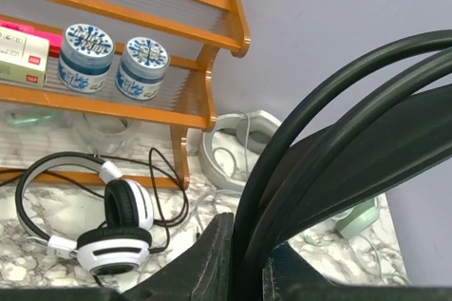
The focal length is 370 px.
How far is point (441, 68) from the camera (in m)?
0.097
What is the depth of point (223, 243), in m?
0.107
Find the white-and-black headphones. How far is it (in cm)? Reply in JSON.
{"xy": [112, 250], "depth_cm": 50.4}
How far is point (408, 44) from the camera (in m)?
0.111
